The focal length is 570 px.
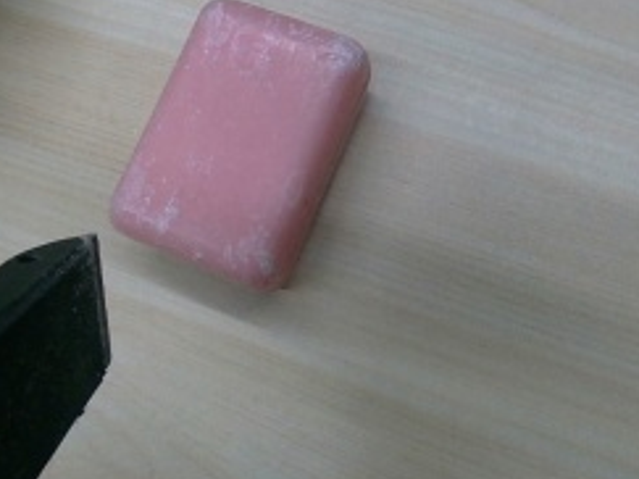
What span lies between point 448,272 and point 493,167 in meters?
0.036

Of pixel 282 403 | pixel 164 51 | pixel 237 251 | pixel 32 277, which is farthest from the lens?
pixel 164 51

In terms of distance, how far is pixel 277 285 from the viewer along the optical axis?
161mm

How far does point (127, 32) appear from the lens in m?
0.199

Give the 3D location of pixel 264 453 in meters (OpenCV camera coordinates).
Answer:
(-0.016, 0.063, 0.172)

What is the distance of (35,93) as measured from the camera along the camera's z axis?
0.660ft

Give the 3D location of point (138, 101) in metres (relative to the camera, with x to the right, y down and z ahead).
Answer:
(-0.062, -0.047, 0.195)

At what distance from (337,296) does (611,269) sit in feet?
0.266

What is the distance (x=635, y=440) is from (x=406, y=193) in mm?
95

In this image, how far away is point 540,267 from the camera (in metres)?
0.168

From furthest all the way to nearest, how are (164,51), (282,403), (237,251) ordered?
(164,51)
(282,403)
(237,251)

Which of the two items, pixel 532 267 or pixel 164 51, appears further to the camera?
pixel 164 51

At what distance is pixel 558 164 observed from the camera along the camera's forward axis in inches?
6.77

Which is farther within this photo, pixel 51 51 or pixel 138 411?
pixel 51 51

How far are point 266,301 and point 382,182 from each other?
5.2 cm

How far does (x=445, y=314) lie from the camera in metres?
0.170

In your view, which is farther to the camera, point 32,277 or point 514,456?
point 514,456

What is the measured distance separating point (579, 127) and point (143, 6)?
15.3cm

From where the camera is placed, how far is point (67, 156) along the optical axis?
0.196 meters

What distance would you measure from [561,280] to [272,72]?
0.339 ft

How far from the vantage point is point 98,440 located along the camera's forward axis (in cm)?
17.9

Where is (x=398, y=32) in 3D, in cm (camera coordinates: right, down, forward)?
(2.6, -6.8, 18.5)

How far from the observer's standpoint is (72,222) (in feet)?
0.629
